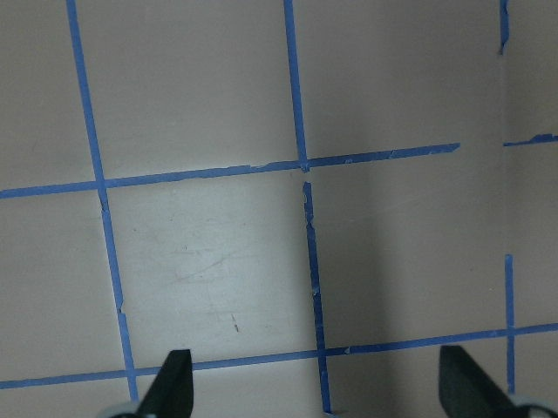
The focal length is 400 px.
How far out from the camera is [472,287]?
50.3cm

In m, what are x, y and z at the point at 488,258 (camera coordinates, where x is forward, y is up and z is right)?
(0.498, -0.059, 0.255)

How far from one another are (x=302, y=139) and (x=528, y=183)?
278mm

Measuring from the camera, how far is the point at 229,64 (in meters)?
0.462

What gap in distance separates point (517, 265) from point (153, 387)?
50.4 centimetres

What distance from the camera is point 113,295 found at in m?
0.496

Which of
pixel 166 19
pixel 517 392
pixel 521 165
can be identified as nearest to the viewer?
pixel 166 19

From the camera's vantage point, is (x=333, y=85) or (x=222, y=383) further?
(x=222, y=383)

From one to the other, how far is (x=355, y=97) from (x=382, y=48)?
6.3cm

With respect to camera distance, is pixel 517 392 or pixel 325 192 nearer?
pixel 325 192

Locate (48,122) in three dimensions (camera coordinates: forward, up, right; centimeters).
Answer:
(46.7, 10.2, -27.0)

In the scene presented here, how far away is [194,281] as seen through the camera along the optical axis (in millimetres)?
495

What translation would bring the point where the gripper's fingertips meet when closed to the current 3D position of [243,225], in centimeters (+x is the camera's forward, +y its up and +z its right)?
(32.7, 3.9, -5.8)

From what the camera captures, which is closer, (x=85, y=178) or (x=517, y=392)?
(x=85, y=178)

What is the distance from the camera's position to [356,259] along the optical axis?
496 millimetres

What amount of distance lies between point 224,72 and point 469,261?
1.220ft

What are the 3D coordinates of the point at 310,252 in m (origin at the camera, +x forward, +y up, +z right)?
(0.494, -0.051, 0.036)

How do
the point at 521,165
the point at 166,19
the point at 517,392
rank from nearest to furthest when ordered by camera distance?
the point at 166,19 < the point at 521,165 < the point at 517,392

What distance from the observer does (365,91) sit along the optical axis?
46.9 centimetres

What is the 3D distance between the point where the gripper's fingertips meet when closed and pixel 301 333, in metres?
0.360

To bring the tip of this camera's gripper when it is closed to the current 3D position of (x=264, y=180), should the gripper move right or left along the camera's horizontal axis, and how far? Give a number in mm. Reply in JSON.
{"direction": "left", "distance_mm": 33}

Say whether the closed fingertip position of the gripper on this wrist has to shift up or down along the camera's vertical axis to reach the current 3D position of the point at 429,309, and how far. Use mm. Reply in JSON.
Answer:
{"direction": "down", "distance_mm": 66}

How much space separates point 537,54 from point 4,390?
76.8 cm

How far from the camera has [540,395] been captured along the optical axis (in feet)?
1.721

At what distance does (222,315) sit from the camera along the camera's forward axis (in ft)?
1.647

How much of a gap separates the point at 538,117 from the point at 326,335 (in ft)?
1.198

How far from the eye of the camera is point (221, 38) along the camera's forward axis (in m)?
0.458
